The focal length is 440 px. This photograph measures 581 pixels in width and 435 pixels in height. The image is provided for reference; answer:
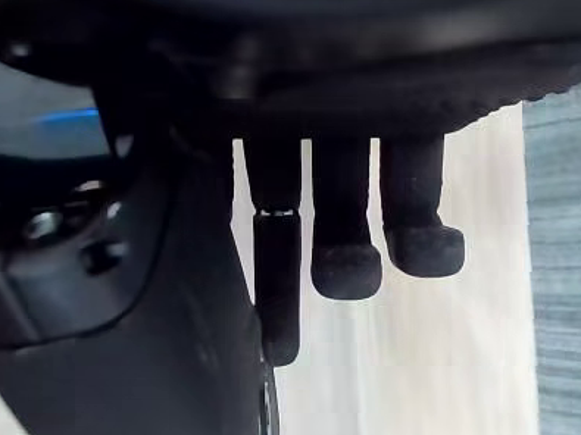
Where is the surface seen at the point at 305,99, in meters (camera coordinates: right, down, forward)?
(0.002, -0.016, 0.063)

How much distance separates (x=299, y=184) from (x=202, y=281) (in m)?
0.076

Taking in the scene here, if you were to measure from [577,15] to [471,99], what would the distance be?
19mm

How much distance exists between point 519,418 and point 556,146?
1.123ft

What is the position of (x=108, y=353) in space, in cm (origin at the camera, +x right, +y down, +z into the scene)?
(-2.1, 1.5, 4.9)

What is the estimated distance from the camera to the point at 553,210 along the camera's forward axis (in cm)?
57.9

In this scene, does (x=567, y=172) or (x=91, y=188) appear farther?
(x=567, y=172)

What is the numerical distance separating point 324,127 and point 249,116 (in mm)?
21

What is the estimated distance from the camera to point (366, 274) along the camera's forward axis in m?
0.129

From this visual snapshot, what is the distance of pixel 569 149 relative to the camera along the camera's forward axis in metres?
0.569

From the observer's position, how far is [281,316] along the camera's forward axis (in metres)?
0.122

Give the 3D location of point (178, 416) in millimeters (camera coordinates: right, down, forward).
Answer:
(-16, 28, 59)

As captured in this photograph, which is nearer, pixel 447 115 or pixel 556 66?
pixel 556 66

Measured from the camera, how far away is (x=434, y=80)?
0.058 meters

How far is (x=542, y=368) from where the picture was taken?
0.587 metres

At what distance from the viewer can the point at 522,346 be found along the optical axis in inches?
21.66

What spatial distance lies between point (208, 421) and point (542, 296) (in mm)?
628

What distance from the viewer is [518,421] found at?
1.789ft

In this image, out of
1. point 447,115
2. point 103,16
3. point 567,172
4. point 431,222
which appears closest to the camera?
point 103,16

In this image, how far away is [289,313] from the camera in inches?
4.85

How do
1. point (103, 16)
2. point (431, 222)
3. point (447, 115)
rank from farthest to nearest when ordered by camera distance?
point (431, 222) → point (447, 115) → point (103, 16)

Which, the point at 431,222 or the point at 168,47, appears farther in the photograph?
the point at 431,222
